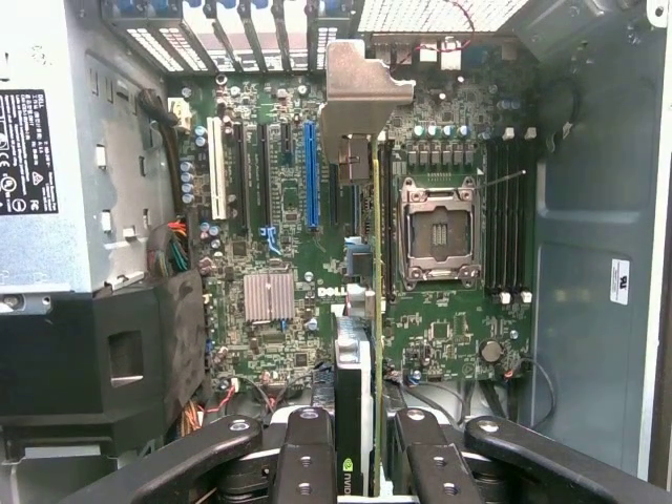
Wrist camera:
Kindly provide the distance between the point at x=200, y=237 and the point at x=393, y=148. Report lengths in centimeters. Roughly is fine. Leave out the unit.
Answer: 19
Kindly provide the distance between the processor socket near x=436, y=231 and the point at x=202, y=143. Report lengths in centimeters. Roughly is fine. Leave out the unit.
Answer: 22
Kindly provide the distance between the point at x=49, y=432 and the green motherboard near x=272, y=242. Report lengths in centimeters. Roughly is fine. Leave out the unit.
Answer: 20
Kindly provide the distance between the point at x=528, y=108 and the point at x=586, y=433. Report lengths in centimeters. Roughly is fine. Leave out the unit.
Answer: 27
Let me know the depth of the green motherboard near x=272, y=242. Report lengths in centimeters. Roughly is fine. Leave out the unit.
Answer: 36
